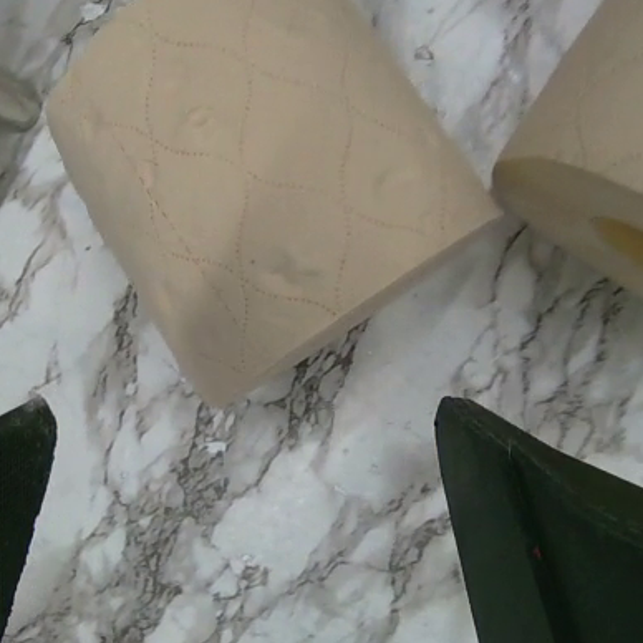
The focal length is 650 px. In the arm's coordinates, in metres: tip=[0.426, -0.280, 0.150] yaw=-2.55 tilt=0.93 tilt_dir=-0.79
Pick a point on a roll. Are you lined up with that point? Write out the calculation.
Roll: pixel (269, 179)
Spot straight below the gripper: (331, 387)
Gap right in the picture ≈ 0.000 m
Gap up in the picture ≈ 0.059 m
Picture right, in the arm's axes = (cos(yaw), sin(yaw)) = (cos(-2.55), sin(-2.55)) = (-0.830, -0.558)
Picture up, in the arm's axes = (-sin(yaw), cos(yaw)) = (0.558, -0.830)
Move = gap right × picture right + gap up × picture up = 0.000 × (-0.830, -0.558) + 0.059 × (0.558, -0.830) = (0.033, -0.049) m
Target = tip + move = (0.426, -0.280) + (0.033, -0.049) = (0.459, -0.329) m
Length of the move = √(0.033² + (-0.049)²) = 0.059 m
Lined up (within 0.02 m)? 0.059 ≥ 0.02, so no
